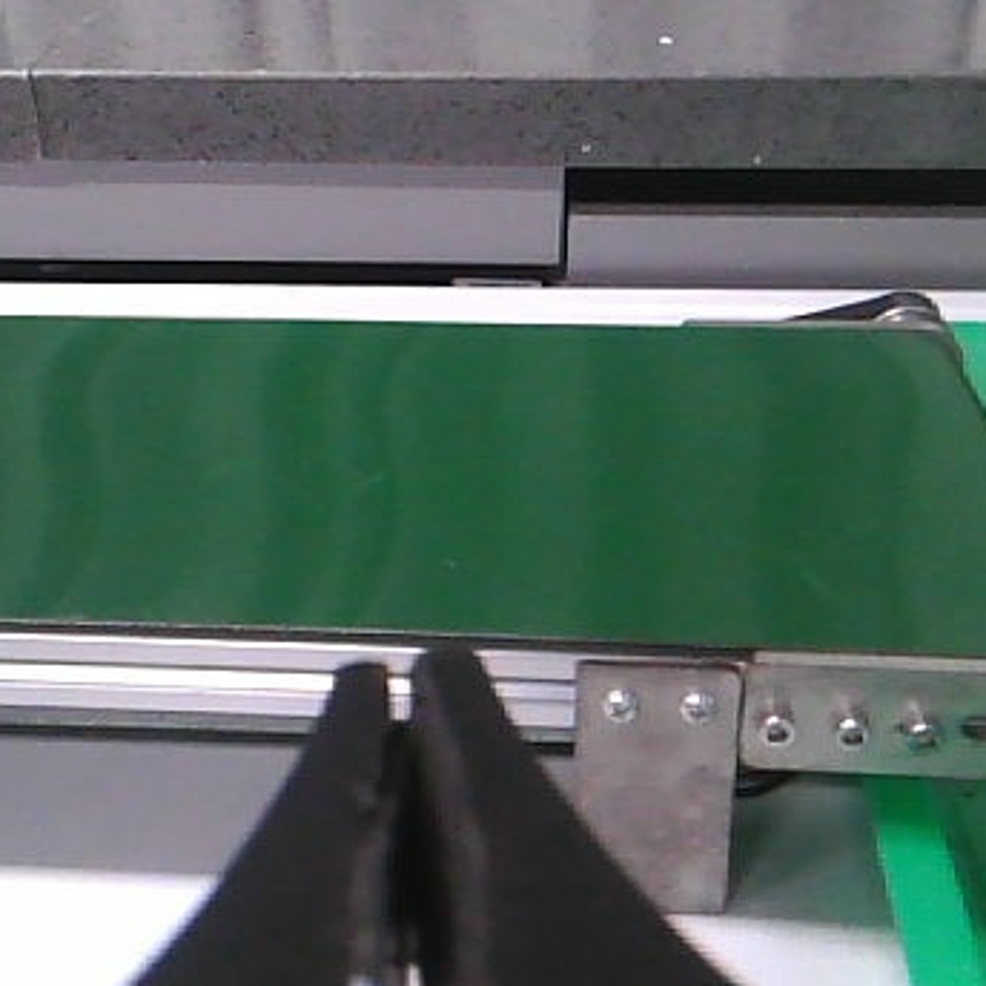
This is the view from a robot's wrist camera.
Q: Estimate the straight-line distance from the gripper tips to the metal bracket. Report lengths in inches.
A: around 6.9 inches
